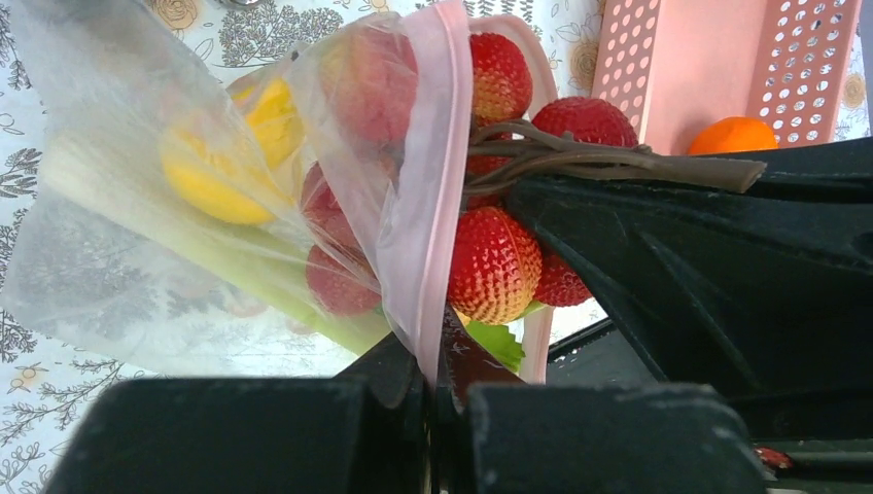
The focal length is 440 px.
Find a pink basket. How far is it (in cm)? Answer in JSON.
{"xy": [704, 61], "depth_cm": 43.6}
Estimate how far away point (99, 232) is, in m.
0.297
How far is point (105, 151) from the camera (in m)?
0.283
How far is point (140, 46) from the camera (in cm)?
28.7
